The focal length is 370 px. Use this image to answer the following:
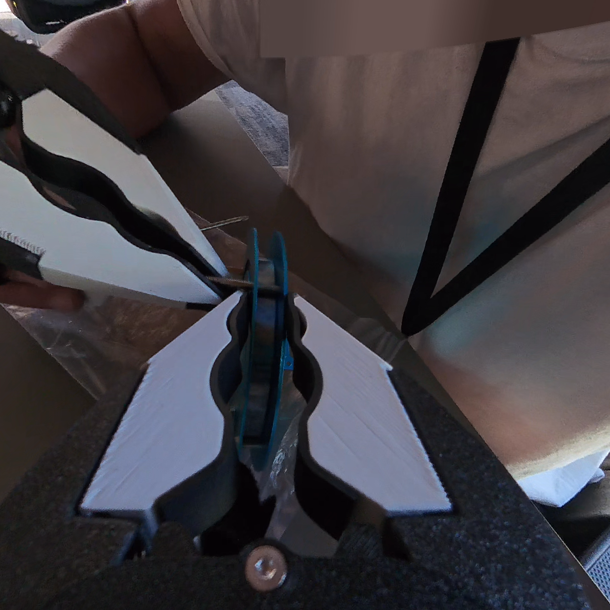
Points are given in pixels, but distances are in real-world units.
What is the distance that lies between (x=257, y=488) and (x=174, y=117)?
455 millimetres

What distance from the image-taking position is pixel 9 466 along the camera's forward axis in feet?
0.61

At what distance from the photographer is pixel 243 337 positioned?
0.13m

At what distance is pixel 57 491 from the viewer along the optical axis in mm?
59

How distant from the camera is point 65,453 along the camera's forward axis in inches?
2.60

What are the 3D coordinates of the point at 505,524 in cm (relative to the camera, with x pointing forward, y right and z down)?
(6.2, 3.3, 3.7)

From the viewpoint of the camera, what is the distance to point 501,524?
0.06 metres

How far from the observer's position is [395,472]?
2.71 inches

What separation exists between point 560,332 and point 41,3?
2.42 meters

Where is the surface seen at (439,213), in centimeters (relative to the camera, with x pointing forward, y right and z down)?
(25.2, 8.5, -5.8)

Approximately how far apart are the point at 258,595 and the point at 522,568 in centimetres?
4.0

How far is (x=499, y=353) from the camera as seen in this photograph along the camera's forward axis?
255mm

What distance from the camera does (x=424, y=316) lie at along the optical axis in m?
0.28

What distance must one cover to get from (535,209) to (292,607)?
0.720 ft

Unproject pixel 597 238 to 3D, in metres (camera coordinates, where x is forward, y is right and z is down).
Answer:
(0.199, 0.142, -0.031)

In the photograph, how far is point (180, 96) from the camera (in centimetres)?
39.9

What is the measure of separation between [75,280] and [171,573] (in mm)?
103
